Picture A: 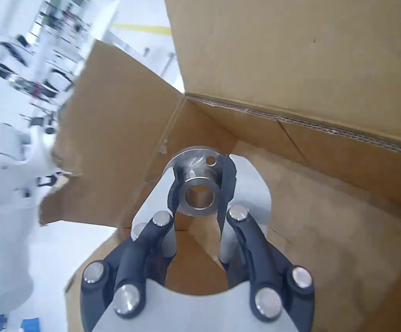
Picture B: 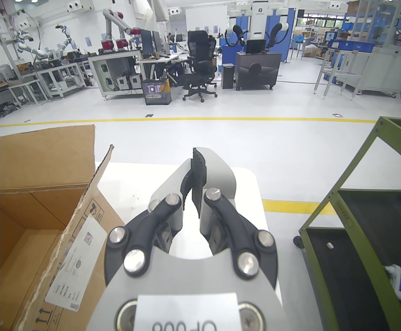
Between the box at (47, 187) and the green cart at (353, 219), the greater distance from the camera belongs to the green cart.
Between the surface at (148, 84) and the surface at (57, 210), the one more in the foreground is the surface at (57, 210).
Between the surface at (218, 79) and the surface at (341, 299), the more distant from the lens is the surface at (218, 79).
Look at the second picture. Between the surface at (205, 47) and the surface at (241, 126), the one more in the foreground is the surface at (241, 126).
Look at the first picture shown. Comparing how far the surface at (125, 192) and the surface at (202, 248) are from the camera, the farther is the surface at (202, 248).
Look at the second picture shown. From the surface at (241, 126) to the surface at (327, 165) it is 40 inches.
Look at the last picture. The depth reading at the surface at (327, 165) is 53 inches.
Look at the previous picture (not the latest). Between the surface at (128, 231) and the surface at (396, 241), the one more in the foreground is the surface at (396, 241).
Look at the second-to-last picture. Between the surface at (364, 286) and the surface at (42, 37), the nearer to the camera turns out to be the surface at (364, 286).
